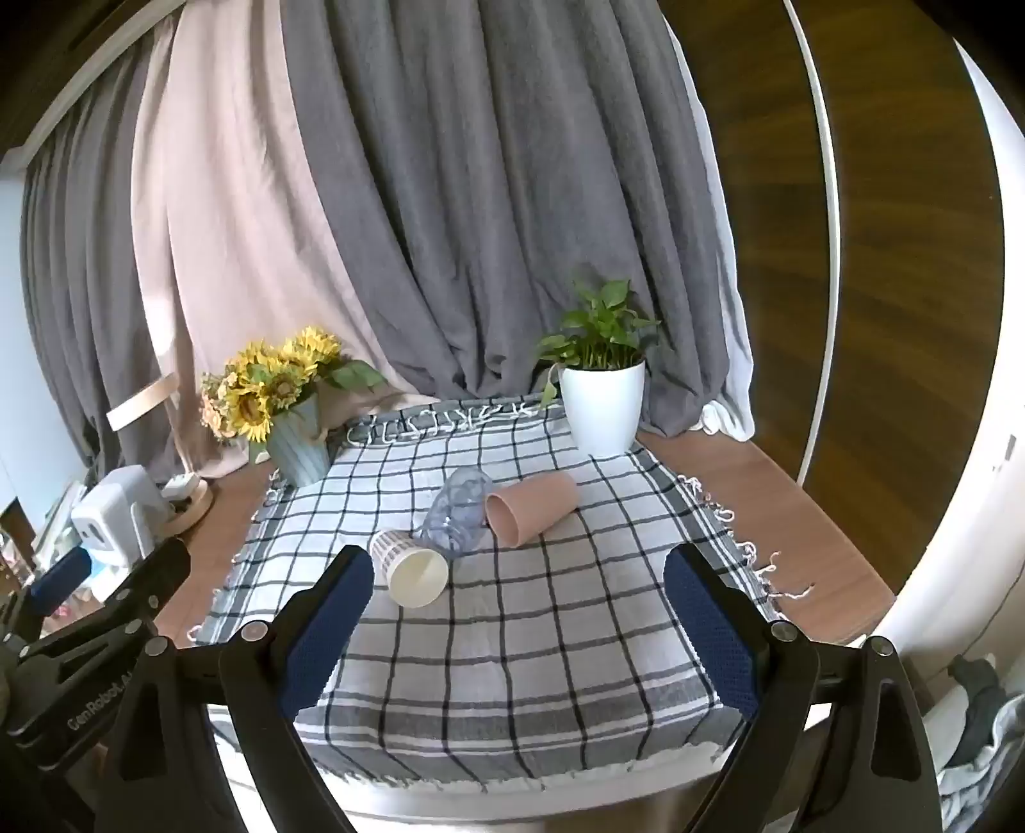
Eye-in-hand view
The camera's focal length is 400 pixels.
Before I go further, how long is the pink cup near (528, 505)?

4.9 inches

Distance from camera: which is greater, the sunflower vase or the checked cloth?

the sunflower vase

Please work out how wide the pink cup near (528, 505) is.

2.8 inches

Estimate how far from the lens the pink cup near (528, 505) is.

18.5 inches

How far would I have to move to get from the checked cloth near (512, 641) to the checked paper cup near (410, 566) in a straight line?

5.3 inches

Which sits further from the lens, the white plant pot or the checked paper cup near (410, 566)?

the white plant pot

